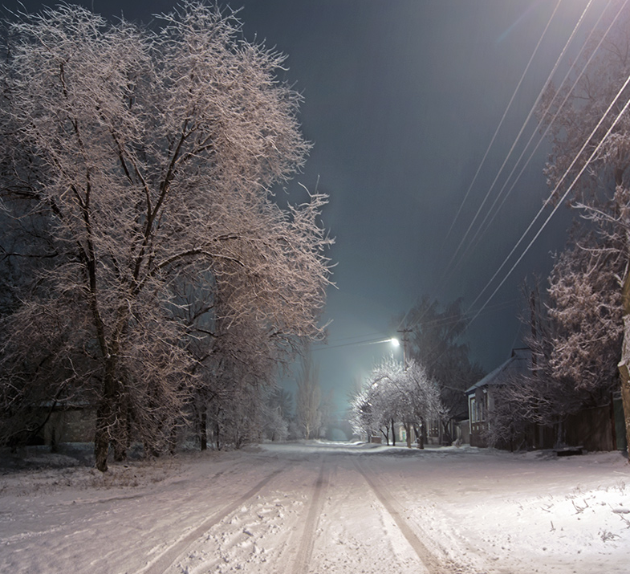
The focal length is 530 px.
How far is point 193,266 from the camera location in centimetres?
1249

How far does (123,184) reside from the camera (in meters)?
12.6

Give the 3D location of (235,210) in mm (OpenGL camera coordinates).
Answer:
(-1797, 1724, -11935)

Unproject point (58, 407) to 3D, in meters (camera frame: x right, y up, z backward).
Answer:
(-8.07, -3.78, -16.60)

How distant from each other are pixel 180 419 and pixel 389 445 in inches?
1450

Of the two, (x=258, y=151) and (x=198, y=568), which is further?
(x=258, y=151)

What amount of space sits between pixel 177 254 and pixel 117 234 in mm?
1610

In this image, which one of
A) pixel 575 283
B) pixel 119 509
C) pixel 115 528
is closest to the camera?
pixel 115 528

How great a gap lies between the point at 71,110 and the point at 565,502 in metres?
11.0

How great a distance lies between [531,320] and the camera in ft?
86.2

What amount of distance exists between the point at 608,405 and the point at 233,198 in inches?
671

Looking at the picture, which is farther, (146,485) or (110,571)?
(146,485)

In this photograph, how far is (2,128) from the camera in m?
11.0

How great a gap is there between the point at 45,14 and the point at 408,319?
5932 cm

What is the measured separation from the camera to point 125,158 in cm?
1132

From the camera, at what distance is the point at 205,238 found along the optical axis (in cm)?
1143

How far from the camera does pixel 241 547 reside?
6005mm

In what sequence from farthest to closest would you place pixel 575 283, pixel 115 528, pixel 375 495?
pixel 575 283 > pixel 375 495 > pixel 115 528

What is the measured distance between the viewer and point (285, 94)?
11873mm

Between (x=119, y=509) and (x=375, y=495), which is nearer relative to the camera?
(x=119, y=509)

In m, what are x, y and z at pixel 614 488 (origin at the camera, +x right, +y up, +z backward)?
(4.77, -3.21, -8.56)

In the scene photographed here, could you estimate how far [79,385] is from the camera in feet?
47.8

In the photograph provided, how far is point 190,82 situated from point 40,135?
3034 millimetres
